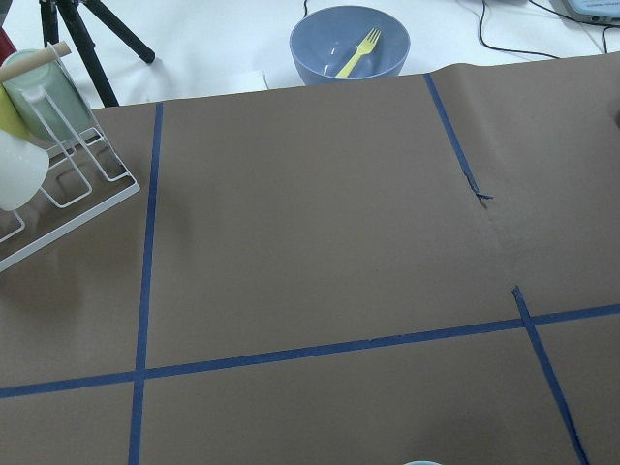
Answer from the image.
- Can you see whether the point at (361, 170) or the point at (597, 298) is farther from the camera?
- the point at (361, 170)
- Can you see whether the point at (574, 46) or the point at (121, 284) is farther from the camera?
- the point at (574, 46)
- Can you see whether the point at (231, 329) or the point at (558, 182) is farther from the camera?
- the point at (558, 182)
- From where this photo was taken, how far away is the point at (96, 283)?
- 51cm
